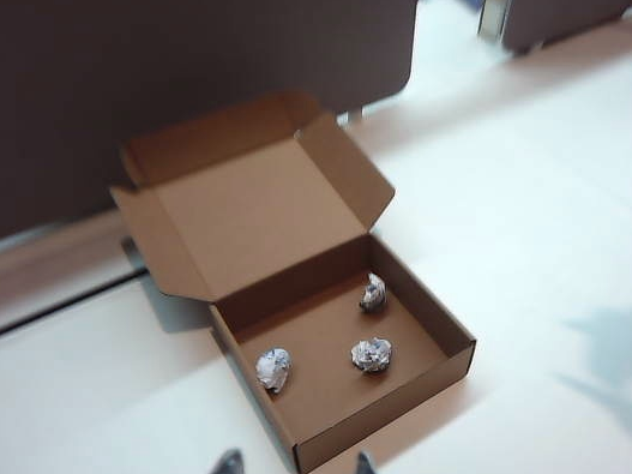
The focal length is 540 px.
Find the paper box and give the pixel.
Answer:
(383, 423)

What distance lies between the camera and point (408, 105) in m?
0.920

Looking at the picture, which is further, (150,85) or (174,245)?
(150,85)

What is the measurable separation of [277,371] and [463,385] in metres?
0.192

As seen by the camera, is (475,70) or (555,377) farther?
(475,70)

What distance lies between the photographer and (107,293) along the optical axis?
2.191 feet

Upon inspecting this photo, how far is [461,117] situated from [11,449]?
29.65 inches

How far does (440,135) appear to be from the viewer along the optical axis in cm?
85.8

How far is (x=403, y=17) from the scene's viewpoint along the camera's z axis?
79.4cm

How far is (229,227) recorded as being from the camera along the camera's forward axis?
632mm

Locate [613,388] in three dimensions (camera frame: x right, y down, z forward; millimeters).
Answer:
(306, 155, 539)

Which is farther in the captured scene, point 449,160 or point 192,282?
point 449,160

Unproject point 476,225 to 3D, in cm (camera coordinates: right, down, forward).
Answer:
(21.4, -1.6, 71.5)

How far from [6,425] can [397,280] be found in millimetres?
426

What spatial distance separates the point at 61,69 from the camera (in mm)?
614

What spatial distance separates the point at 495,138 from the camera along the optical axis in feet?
2.769

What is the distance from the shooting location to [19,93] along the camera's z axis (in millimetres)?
610

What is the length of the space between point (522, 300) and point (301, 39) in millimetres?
439
